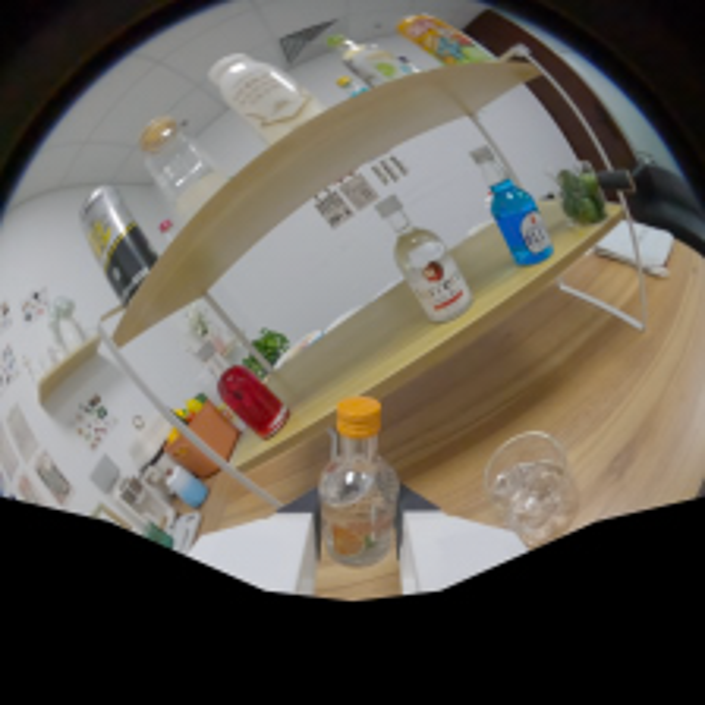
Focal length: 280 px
measured depth of point (420, 136) = 150 cm
depth at point (344, 530) = 10 cm
the orange pot located at (193, 454) depth (from camera) = 61 cm
depth to point (196, 505) = 55 cm
the blue bottle located at (517, 221) range from camera = 16 cm
point (187, 234) z-depth = 14 cm
direct distance the label located at (429, 269)–point (265, 407) = 17 cm
the label located at (429, 269) camera depth = 17 cm
